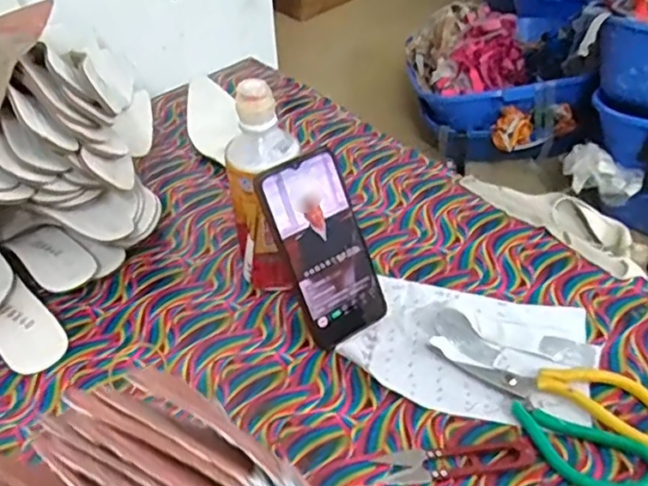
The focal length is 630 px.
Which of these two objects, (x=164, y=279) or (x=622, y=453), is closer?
(x=622, y=453)

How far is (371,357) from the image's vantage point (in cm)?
54.4

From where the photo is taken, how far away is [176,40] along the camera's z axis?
91.6 cm

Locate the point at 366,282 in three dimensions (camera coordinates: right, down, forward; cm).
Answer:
(3.7, 3.5, 56.1)

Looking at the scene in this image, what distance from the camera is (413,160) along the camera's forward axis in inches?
30.12

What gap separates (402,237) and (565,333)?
18.8 cm

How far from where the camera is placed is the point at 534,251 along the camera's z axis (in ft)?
2.084

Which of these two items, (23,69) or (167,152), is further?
(167,152)

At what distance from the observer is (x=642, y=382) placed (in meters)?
0.516

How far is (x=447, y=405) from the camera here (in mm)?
508

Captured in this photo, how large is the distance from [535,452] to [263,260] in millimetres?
276

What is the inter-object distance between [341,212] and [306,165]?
0.169ft

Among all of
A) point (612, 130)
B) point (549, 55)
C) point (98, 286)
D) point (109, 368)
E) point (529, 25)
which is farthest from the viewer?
point (529, 25)

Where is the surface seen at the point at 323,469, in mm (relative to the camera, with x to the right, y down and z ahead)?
(-1, 168, 469)

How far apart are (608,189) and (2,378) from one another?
1.465 meters

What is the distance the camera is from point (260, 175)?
522 mm

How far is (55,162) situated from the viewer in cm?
54.2

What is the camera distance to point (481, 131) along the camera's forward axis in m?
1.854

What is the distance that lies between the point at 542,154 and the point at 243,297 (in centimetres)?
148.8

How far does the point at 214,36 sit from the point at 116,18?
0.141 meters

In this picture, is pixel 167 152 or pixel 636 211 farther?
pixel 636 211

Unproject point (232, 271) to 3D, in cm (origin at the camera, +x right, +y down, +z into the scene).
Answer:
(-9.2, 2.8, 63.3)

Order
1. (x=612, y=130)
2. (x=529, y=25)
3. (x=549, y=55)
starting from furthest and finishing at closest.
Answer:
(x=529, y=25)
(x=549, y=55)
(x=612, y=130)
